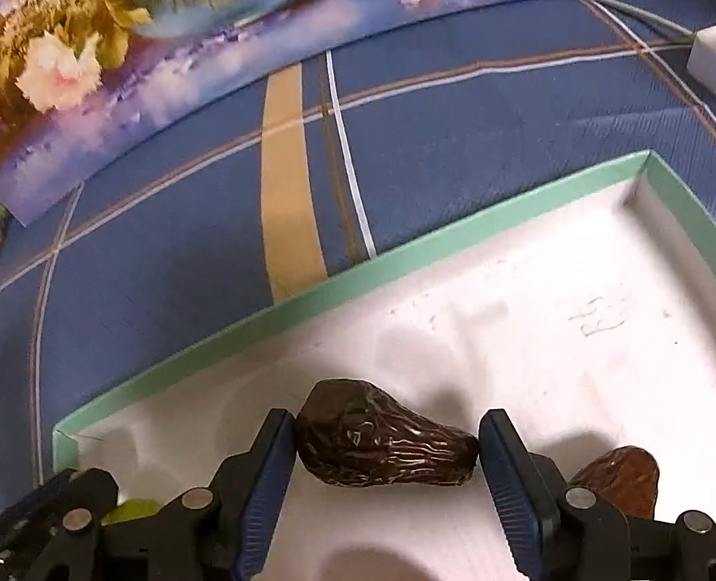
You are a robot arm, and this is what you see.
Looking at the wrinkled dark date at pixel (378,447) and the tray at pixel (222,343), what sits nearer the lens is the wrinkled dark date.
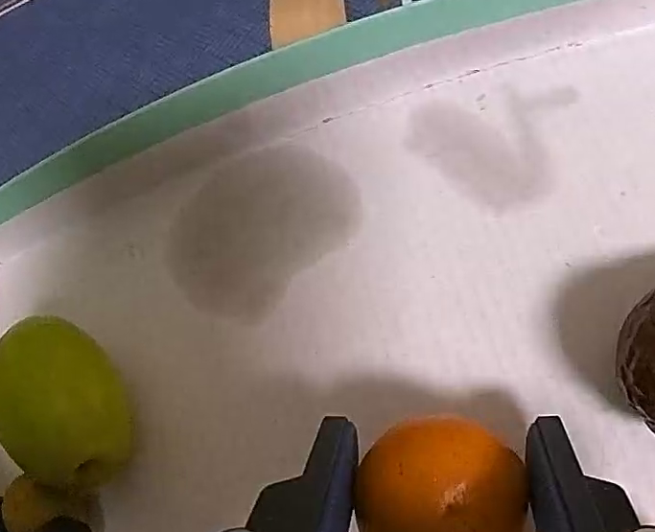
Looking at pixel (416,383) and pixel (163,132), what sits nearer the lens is pixel (416,383).
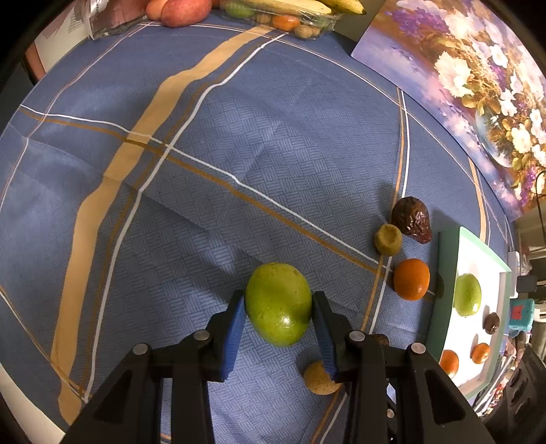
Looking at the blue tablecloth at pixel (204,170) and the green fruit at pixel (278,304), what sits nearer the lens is the green fruit.
